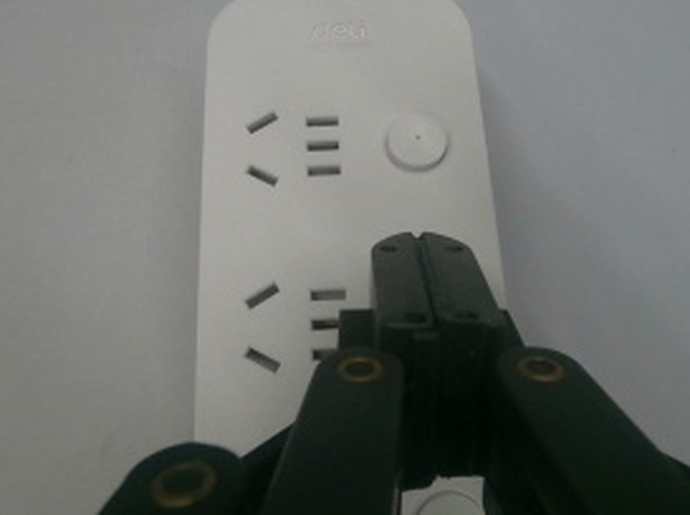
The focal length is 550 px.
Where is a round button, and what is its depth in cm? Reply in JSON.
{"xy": [415, 137], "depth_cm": 12.8}
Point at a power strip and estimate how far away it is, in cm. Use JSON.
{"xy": [345, 162], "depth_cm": 12.7}
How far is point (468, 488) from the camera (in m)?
0.10
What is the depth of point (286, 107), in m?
0.13
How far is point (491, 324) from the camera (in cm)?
7.4
